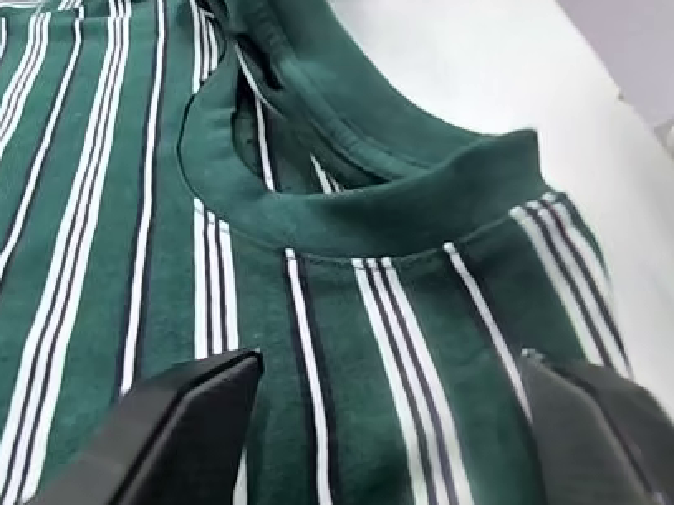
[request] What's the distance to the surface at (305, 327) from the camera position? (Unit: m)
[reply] About 0.124 m
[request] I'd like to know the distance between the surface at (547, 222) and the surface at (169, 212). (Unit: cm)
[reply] About 11.0 cm
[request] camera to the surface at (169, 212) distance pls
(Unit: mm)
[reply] About 161 mm
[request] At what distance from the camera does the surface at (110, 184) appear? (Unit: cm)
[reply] About 17.5 cm
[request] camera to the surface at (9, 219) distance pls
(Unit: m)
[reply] About 0.170 m
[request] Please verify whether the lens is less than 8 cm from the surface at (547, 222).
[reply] Nope
